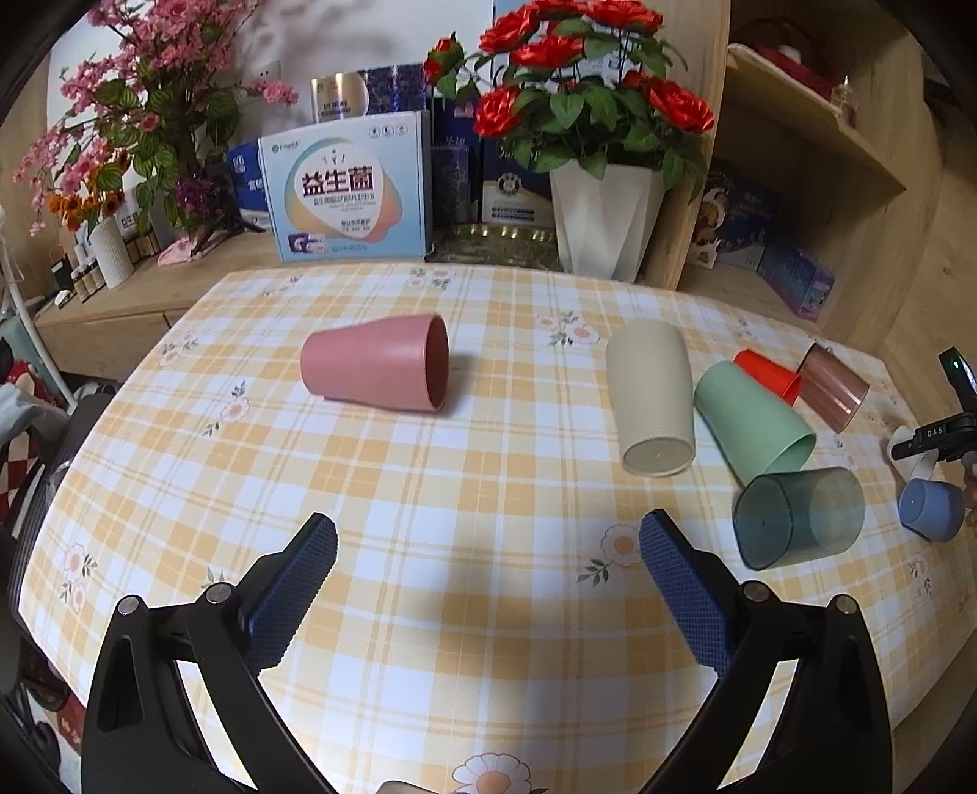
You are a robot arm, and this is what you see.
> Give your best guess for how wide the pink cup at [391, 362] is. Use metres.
0.062
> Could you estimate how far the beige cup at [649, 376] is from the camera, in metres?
0.244
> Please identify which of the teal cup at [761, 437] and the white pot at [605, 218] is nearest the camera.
teal cup
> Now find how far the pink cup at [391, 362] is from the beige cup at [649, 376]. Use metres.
0.176
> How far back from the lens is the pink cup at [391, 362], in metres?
0.243
